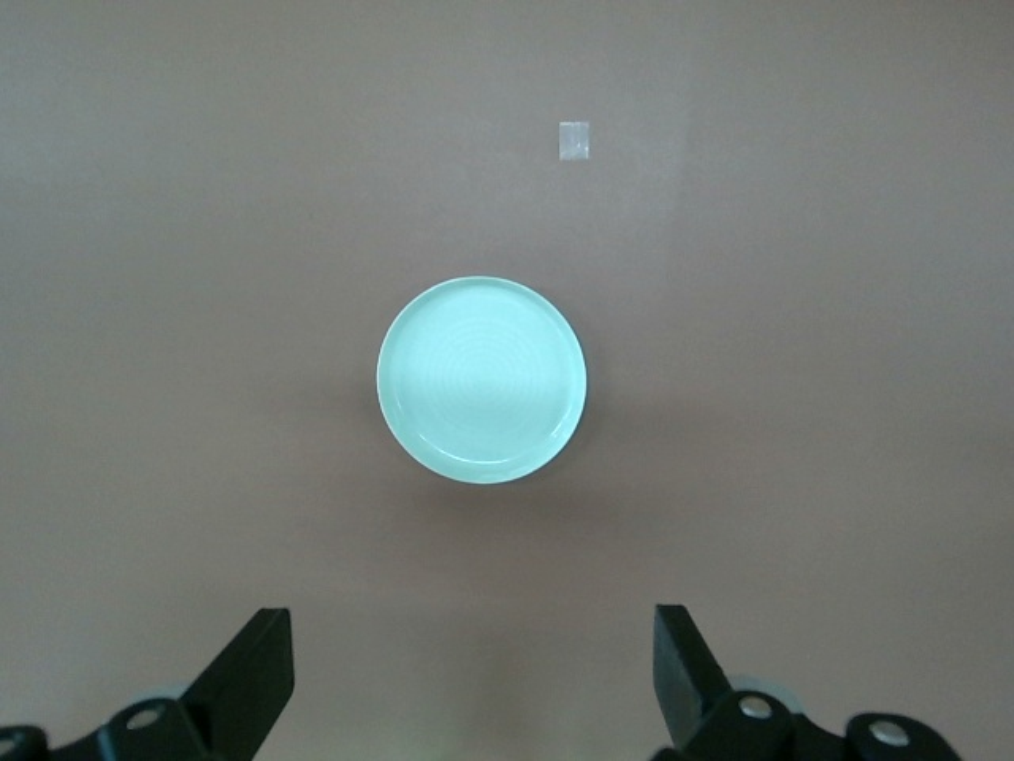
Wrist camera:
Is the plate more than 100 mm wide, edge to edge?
yes
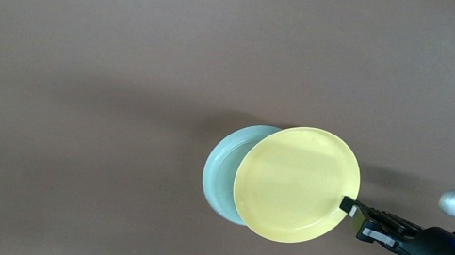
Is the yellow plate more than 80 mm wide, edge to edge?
yes
